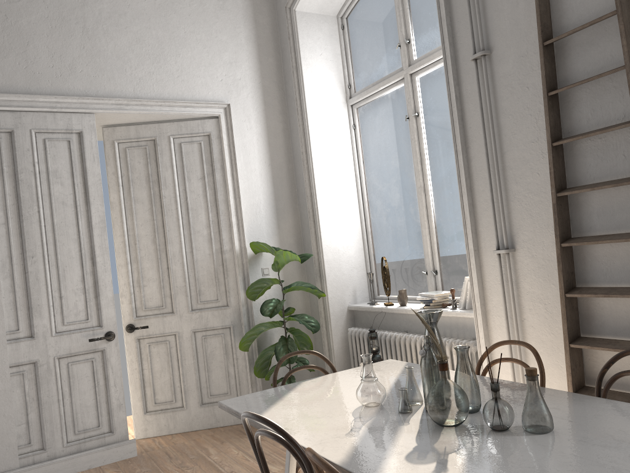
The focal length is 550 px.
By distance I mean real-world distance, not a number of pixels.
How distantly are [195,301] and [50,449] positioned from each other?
1.61 meters

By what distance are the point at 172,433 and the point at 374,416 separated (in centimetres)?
321

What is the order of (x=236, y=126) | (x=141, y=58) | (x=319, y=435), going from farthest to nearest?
(x=236, y=126)
(x=141, y=58)
(x=319, y=435)

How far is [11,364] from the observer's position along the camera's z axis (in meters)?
4.07

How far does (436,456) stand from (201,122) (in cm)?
397

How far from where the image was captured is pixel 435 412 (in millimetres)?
1984

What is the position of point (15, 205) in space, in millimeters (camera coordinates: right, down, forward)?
(-2296, -274, 4176)

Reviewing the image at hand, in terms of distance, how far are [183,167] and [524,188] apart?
309cm

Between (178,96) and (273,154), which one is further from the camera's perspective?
(273,154)

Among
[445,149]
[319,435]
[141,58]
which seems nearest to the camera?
[319,435]

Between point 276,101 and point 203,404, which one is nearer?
point 203,404

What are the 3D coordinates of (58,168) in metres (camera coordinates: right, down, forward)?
(-2.04, -0.58, 4.35)

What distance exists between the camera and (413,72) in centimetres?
447

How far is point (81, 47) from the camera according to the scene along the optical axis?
14.6 ft

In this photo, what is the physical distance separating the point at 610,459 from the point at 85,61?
4504 mm

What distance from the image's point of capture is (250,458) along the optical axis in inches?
160

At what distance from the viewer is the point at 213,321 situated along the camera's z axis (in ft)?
16.3

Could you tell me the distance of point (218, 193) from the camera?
500cm

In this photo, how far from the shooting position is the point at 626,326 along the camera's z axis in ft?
8.61

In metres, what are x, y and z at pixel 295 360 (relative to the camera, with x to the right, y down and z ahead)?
(-0.17, 0.99, 4.52)

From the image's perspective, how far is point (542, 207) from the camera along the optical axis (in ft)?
9.75

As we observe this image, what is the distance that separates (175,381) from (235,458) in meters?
1.11

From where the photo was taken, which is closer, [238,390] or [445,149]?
[445,149]
